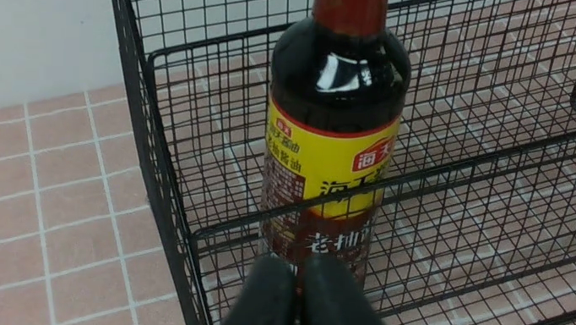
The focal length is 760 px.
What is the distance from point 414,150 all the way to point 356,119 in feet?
0.90

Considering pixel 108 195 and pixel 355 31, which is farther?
pixel 108 195

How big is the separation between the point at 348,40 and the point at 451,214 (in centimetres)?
26.3

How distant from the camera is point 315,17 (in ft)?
1.05

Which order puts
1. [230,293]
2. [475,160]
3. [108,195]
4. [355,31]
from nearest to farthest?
[355,31] → [475,160] → [230,293] → [108,195]

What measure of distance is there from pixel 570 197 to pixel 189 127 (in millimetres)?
292

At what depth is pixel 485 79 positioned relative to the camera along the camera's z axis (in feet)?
2.15

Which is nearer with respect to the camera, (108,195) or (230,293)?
(230,293)

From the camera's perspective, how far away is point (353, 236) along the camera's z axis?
1.249ft

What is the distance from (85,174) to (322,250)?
253 millimetres

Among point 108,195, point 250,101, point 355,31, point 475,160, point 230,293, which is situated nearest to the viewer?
point 355,31

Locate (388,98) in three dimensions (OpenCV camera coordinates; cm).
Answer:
(4.3, -2.7, 32.5)

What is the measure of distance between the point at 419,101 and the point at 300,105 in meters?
0.31

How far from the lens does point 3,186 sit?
22.03 inches

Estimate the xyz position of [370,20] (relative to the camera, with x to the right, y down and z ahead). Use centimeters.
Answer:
(3.4, -5.8, 30.9)

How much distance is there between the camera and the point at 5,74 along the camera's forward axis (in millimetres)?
602

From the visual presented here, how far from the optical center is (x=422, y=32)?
688 mm

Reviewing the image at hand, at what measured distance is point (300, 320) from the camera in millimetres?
104

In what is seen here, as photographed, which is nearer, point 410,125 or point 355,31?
point 355,31

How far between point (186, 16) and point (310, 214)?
313mm

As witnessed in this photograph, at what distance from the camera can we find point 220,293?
490mm

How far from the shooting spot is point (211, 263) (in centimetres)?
50.9

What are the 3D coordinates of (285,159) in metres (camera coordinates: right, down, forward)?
(-0.001, -0.001, 0.351)
